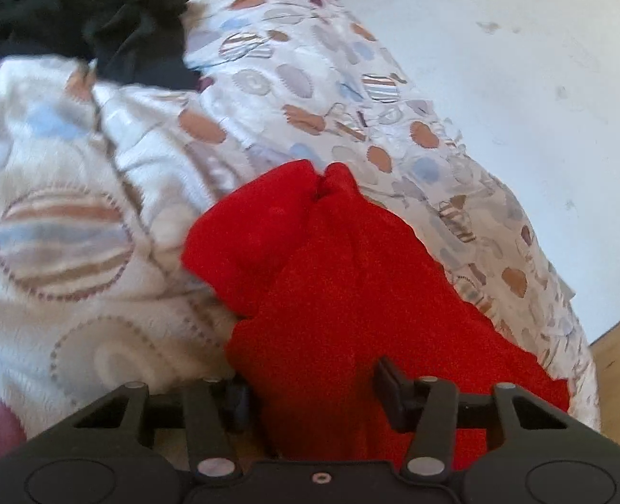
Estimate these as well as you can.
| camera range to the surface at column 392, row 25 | 51.9 in. |
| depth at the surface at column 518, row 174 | 49.7 in. |
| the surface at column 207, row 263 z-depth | 7.0 in. |
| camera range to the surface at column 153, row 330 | 5.3 in. |
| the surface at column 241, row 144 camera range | 12.2 in. |
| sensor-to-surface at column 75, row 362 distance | 4.2 in. |
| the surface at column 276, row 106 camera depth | 15.4 in. |
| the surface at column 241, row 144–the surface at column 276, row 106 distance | 4.4 in. |
